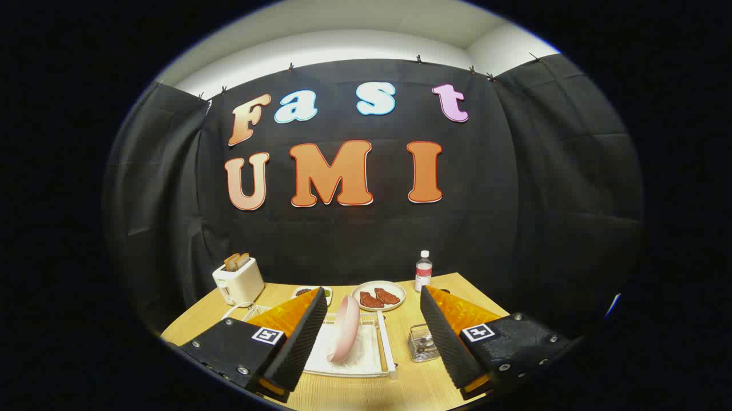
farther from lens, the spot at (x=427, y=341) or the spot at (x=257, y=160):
The spot at (x=257, y=160)
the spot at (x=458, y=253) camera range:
80.1 cm
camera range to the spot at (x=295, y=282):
79.3 cm
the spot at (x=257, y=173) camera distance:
72.0 cm
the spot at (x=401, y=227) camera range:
77.5 cm
